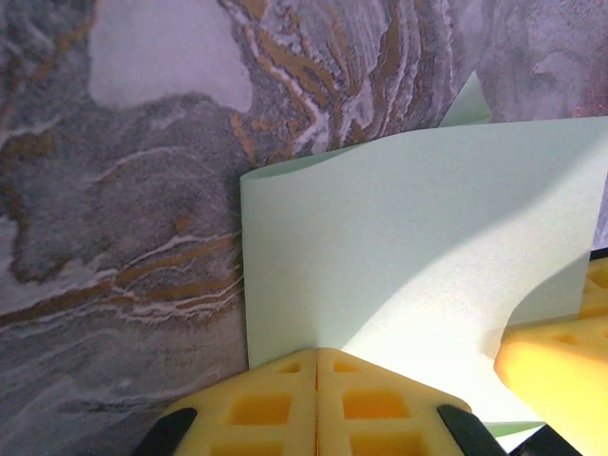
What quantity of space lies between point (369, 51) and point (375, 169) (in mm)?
22

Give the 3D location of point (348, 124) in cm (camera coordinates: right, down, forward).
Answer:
(0.7, -2.0, 7.1)

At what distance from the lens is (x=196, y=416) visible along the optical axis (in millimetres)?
61

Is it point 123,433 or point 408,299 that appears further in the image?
point 408,299

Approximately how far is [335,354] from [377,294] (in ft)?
0.054

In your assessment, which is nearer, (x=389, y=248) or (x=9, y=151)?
(x=9, y=151)

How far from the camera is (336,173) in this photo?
0.071 meters

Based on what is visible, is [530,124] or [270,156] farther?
[530,124]

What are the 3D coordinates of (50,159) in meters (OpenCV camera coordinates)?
(-0.030, -0.008, 0.042)

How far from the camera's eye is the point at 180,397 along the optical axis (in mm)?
69

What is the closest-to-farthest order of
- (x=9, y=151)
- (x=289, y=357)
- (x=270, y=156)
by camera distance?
1. (x=9, y=151)
2. (x=270, y=156)
3. (x=289, y=357)

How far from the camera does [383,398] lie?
0.071 m

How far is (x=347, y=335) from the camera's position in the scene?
0.087 m

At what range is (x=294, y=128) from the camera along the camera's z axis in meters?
0.063

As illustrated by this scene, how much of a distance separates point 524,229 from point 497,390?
5.3cm

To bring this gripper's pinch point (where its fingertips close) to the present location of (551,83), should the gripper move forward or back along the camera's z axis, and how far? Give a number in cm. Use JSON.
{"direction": "forward", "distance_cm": 3.0}

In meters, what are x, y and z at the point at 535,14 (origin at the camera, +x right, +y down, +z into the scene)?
(0.061, -0.058, 0.100)

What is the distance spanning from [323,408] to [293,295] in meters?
0.022

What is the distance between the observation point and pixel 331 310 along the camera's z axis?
8.1 cm

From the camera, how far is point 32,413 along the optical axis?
0.172ft

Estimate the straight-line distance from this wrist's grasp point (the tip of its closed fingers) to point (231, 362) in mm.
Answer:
26

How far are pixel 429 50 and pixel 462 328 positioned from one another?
70 millimetres

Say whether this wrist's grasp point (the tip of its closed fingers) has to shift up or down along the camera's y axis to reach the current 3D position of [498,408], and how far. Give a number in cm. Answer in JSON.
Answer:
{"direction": "down", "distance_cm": 2.2}

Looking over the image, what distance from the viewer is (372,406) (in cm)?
7.2

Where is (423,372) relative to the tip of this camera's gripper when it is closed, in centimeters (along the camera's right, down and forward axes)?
(3.0, 0.5, 0.9)

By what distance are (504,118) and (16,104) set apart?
117 millimetres

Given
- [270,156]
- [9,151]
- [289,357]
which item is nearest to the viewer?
[9,151]
